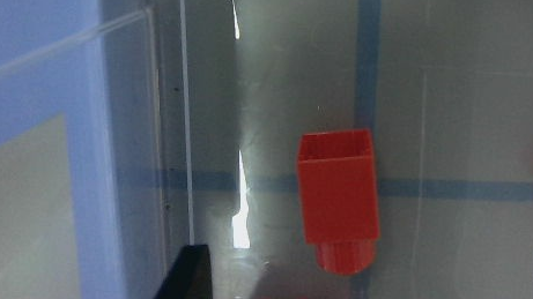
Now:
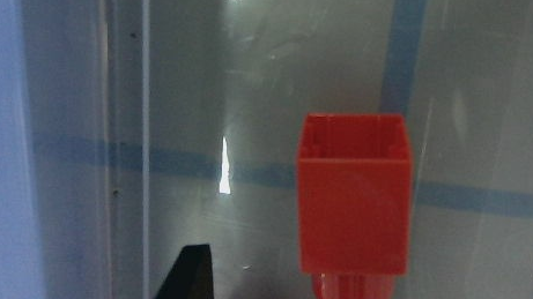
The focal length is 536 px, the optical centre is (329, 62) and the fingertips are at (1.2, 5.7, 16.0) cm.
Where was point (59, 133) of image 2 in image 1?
[131, 165]
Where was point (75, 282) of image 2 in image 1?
[144, 270]
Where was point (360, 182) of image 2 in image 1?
[340, 174]
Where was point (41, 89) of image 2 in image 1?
[120, 133]
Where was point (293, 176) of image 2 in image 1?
[297, 182]
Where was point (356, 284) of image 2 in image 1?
[347, 249]
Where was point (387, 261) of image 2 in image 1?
[365, 228]
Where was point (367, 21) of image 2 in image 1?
[338, 65]
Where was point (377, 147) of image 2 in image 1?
[353, 151]
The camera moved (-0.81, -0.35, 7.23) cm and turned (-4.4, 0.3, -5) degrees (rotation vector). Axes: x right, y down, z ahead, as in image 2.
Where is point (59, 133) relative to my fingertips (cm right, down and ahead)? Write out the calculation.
In image 1: (131, 165)
Lens distortion: small
With the camera's turn undone = (131, 165) rotated by (4.4, -0.3, 5) degrees = (124, 106)
Parallax in x = 124 - 59 = 65 px
Pixels from centre = 124 - 329 = -205 px
Depth = (focal length * move right - pixels from centre * move ahead) / parallax = (536 * (-0.81) - (-205) * 7.23) / 65 = (-434.16 - (-1482.15)) / 65 = 1047.99 / 65 = 16.1 cm
Right of the camera = (x - centre x) * depth / focal length = (59 - 329) * 16.1 / 536 = -8.1 cm
Down from the camera = (y - centre y) * depth / focal length = (133 - 62) * 16.1 / 536 = 2.1 cm
Offset = (right, down, depth) - fingertips = (-8.1, 2.1, 16.1) - (1.2, 5.7, 16.0) = (-9.3, -3.6, 0.1) cm
Would closing now pinch that exact spot? no
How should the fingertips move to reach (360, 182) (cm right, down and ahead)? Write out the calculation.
In image 1: (340, 174)
Lens distortion: small
With the camera's turn undone = (340, 174) rotated by (4.4, -0.3, 5) degrees = (329, 132)
Parallax in y = 132 - 182 = -50 px
Pixels from centre = 132 - 62 = 70 px
Depth = (focal length * move down - pixels from centre * move ahead) / parallax = (536 * (-0.35) - 70 * 7.23) / (-50) = (-187.6 - 506.1) / (-50) = -693.7 / (-50) = 13.9 cm
Right of the camera = (x - centre x) * depth / focal length = (360 - 329) * 13.9 / 536 = 0.8 cm
Down from the camera = (y - centre y) * depth / focal length = (182 - 62) * 13.9 / 536 = 3.1 cm
Offset = (right, down, depth) - fingertips = (0.8, 3.1, 13.9) - (1.2, 5.7, 16.0) = (-0.4, -2.6, -2.1) cm
Would closing now pinch that exact spot? no
